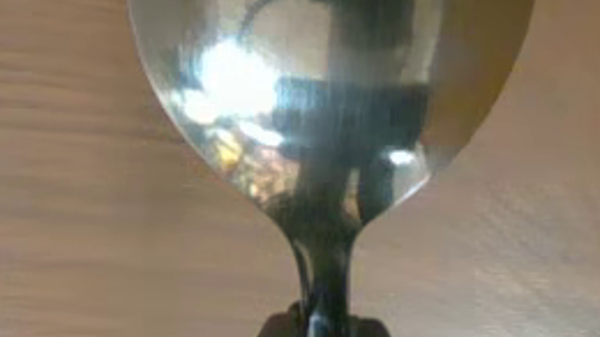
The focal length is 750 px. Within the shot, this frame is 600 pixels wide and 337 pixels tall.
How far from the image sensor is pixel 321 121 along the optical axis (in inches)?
3.53

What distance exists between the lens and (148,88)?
21.6cm

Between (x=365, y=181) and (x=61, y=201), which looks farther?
(x=61, y=201)

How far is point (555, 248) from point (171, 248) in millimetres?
113

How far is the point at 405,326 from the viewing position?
0.749ft

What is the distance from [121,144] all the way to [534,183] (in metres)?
0.121

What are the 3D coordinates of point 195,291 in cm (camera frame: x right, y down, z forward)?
(-3.1, 3.6, 22.8)

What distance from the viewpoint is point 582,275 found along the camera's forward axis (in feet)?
0.735

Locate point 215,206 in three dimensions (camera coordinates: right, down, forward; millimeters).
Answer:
(-24, 11, 222)

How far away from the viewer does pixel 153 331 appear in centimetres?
23.0

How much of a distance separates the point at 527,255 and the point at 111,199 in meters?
0.123

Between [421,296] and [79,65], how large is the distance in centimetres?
12.0

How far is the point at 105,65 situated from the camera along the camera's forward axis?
0.215 meters

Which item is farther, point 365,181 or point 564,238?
point 564,238

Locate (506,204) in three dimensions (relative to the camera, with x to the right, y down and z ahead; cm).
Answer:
(6.1, 1.0, 22.0)

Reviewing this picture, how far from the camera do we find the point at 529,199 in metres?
0.220

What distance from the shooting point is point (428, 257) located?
22.4cm

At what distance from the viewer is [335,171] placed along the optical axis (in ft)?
0.301

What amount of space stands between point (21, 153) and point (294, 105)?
0.504 ft

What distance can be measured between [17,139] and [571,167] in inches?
6.35
